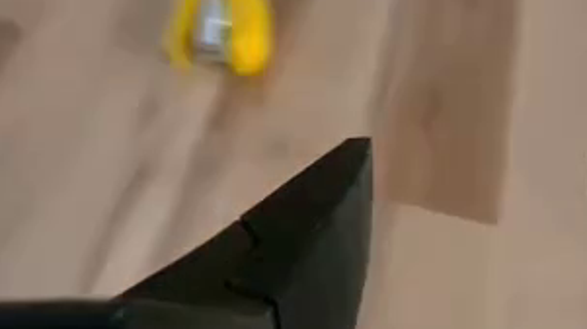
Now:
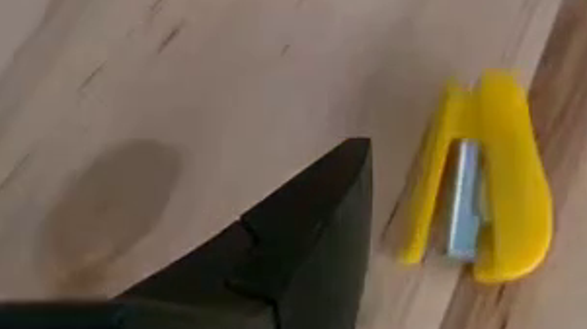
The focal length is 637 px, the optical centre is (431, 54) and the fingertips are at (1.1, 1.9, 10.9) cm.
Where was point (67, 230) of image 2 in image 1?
out of view
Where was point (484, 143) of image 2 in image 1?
out of view
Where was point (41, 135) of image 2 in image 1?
out of view
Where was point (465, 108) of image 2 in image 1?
out of view
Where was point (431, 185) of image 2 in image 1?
[185, 14]
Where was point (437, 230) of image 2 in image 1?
[193, 40]
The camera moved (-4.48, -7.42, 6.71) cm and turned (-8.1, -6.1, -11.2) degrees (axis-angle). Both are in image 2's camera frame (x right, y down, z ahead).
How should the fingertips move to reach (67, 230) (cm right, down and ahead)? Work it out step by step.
In image 1: out of view, so can't triangulate
Depth by eye: about 11.2 cm
Right of the camera = (x - centre x) * depth / focal length = (67 - 431) * 11.2 / 637 = -6.4 cm
Down from the camera = (y - centre y) * depth / focal length = (230 - 54) * 11.2 / 637 = 3.1 cm
Offset = (right, down, depth) - fingertips = (-6.4, 3.1, 11.2) - (1.1, 1.9, 10.9) = (-7.5, 1.2, 0.3) cm
If I closed now, would that point be between the fingertips? no
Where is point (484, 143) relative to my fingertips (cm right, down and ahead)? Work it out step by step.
In image 1: out of view, so can't triangulate
Depth by eye: about 11.9 cm
Right of the camera = (x - centre x) * depth / focal length = (484 - 431) * 11.9 / 637 = 1.0 cm
Down from the camera = (y - centre y) * depth / focal length = (143 - 54) * 11.9 / 637 = 1.7 cm
Offset = (right, down, depth) - fingertips = (1.0, 1.7, 11.9) - (1.1, 1.9, 10.9) = (-0.1, -0.2, 1.0) cm
If I closed now, would that point be between the fingertips? maybe
